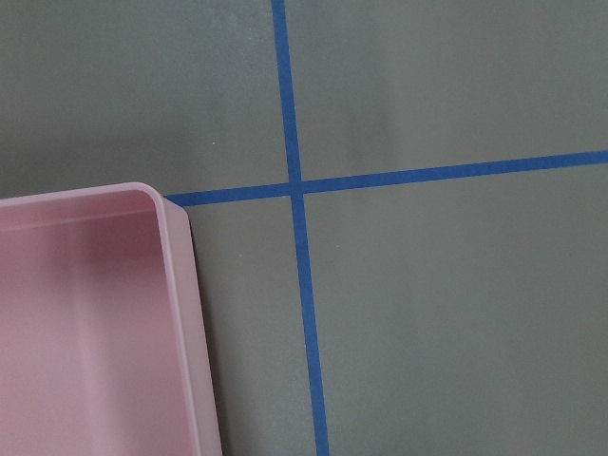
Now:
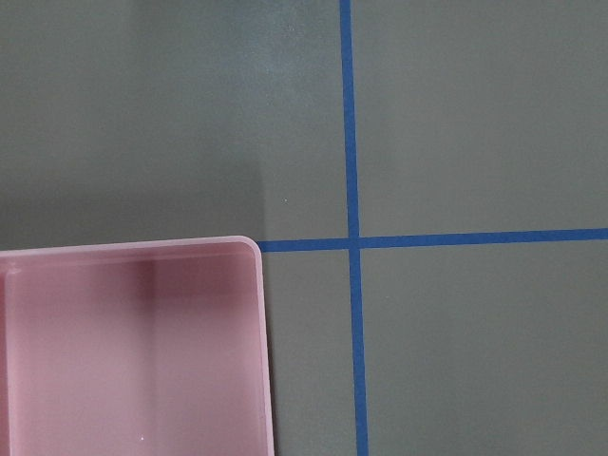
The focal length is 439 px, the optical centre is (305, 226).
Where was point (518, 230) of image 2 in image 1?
[482, 161]
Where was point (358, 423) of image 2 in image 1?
[313, 386]
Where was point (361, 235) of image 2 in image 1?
[303, 178]
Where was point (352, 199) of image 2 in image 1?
[291, 138]
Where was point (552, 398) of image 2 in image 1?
[525, 345]
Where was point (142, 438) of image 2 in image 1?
[72, 421]
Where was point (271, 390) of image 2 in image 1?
[213, 359]
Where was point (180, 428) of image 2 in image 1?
[114, 407]
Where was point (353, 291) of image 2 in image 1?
[299, 242]
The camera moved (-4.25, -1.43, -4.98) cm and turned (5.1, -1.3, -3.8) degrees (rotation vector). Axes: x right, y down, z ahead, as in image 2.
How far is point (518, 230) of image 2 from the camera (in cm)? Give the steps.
Same point in image 1: (482, 161)
Lens distortion: small
With the camera's turn undone = (482, 161) rotated by (-5.1, 1.3, 3.8) degrees = (495, 212)
Shift in x = 495 - 518 = -23 px
Pixels from centre = 495 - 305 = 190 px
Depth = (focal length * move right - pixels from centre * move ahead) / shift = (439 * (-4.25) - 190 * (-4.98)) / (-23) = (-1865.75 - (-946.2)) / (-23) = -919.55 / (-23) = 40.0 cm
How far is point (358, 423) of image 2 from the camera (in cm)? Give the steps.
Same point in image 1: (313, 386)
Lens distortion: small
With the camera's turn undone = (313, 386) rotated by (-5.1, 1.3, 3.8) degrees = (311, 432)
Shift in x = 311 - 358 = -47 px
Pixels from centre = 311 - 305 = 6 px
Depth = (focal length * move right - pixels from centre * move ahead) / shift = (439 * (-4.25) - 6 * (-4.98)) / (-47) = (-1865.75 - (-29.88)) / (-47) = -1835.87 / (-47) = 39.1 cm
